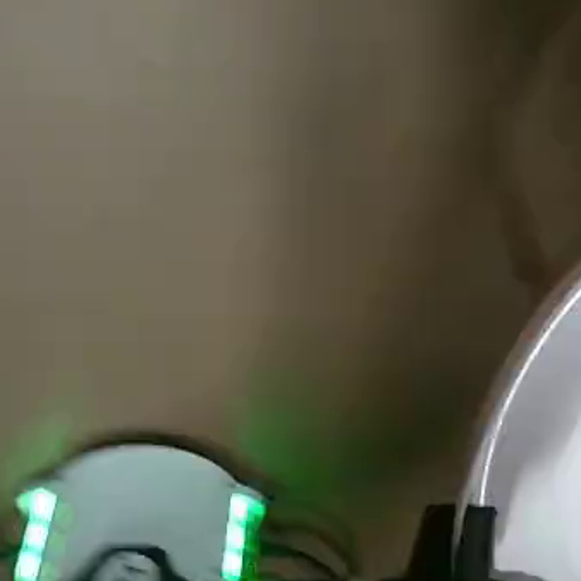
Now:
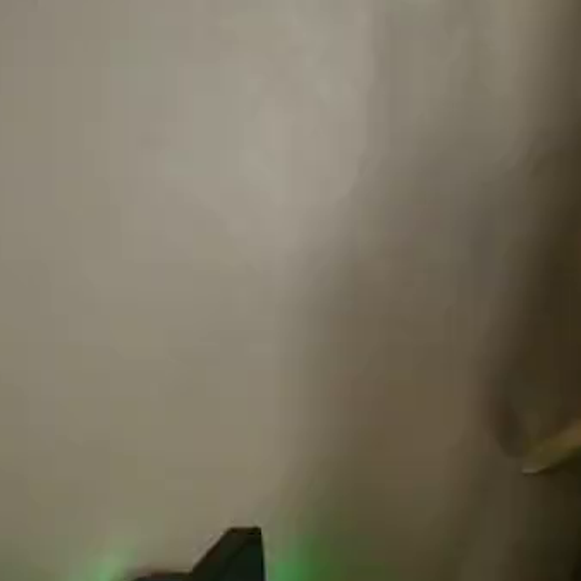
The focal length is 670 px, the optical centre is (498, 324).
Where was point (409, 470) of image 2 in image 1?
[414, 301]
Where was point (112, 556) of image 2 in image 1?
[58, 418]
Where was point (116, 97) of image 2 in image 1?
out of view
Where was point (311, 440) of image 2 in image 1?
[309, 274]
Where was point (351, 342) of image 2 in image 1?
[366, 159]
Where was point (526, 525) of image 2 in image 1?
hidden
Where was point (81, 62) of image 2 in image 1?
out of view
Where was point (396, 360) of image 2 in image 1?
[415, 179]
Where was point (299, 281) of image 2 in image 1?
[312, 81]
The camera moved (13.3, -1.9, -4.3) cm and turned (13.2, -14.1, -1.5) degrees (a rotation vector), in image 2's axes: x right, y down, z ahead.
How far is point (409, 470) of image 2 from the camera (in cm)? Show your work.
Match in image 1: (414, 301)
Lens distortion: small
Without the rotation = (414, 301) rotated by (-13.2, 14.1, 1.5) degrees = (579, 458)
Parallax in x = 579 − 409 = 170 px
Pixels from centre = 579 − 498 = 81 px
Depth = (focal length × move right − pixels from centre × move ahead) / parallax = (670 × 13.3 − 81 × (-4.3)) / 170 = (8911 − (-348.3)) / 170 = 9259.3 / 170 = 54.5 cm
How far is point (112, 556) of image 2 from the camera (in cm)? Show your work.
Match in image 1: (58, 418)
Lens distortion: small
Without the rotation = (58, 418) rotated by (-13.2, 14.1, 1.5) degrees = (245, 553)
Parallax in x = 245 − 112 = 133 px
Pixels from centre = 245 − 498 = -253 px
Depth = (focal length × move right − pixels from centre × move ahead) / parallax = (670 × 13.3 − (-253) × (-4.3)) / 133 = (8911 − 1087.9) / 133 = 7823.1 / 133 = 58.8 cm
